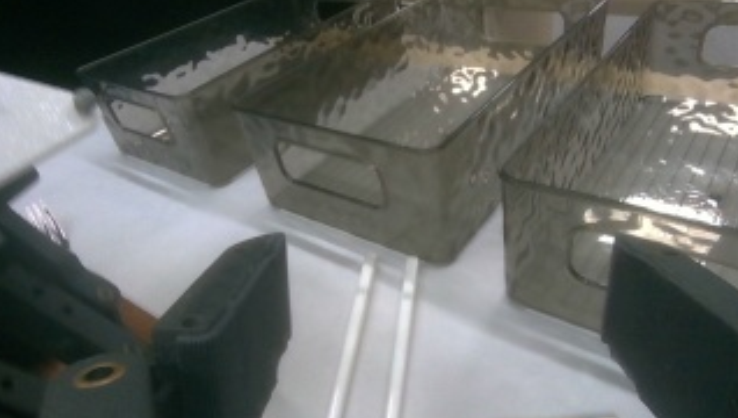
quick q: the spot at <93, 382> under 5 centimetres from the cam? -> No
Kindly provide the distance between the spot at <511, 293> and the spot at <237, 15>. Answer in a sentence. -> Measured in 3D, the distance from the spot at <511, 293> to the spot at <237, 15> is 43.6 centimetres.
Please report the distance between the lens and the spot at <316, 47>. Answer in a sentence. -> The z-distance from the camera to the spot at <316, 47> is 43.7 centimetres.
